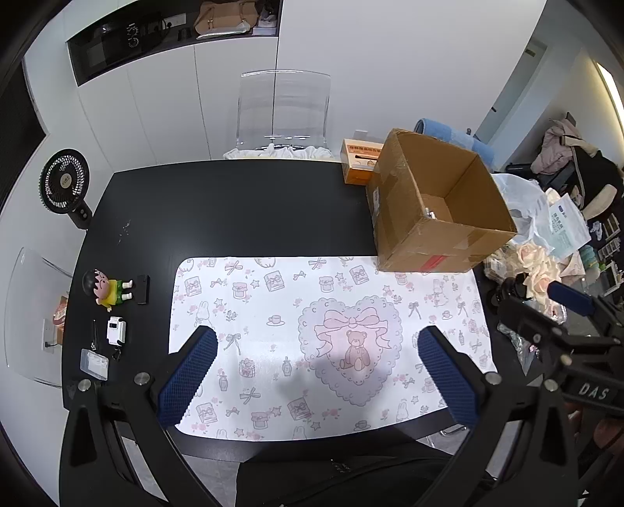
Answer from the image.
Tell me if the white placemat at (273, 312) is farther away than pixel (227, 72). No
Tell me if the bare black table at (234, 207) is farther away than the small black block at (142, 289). Yes
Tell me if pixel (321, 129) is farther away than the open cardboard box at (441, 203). Yes
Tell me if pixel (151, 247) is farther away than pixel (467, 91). No
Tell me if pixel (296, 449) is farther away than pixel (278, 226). No
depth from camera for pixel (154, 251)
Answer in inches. ~17.9 inches
